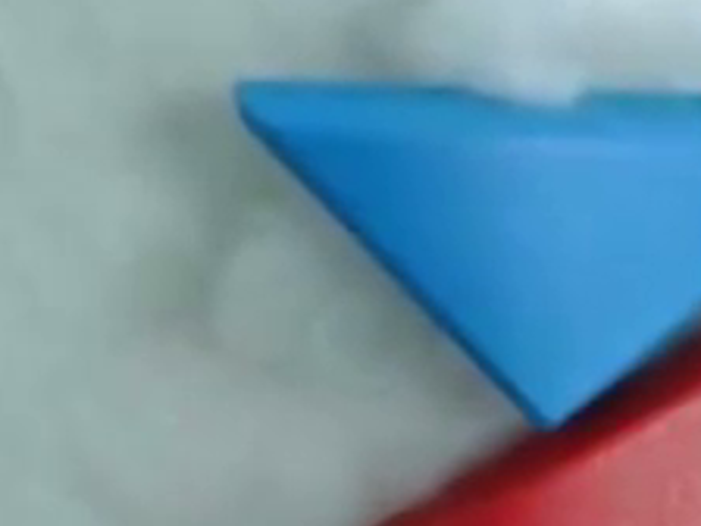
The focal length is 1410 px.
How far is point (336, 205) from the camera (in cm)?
9.9
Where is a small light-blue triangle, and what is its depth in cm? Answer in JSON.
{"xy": [561, 236], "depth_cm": 10.1}
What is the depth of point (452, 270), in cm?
10.2
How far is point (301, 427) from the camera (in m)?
0.117
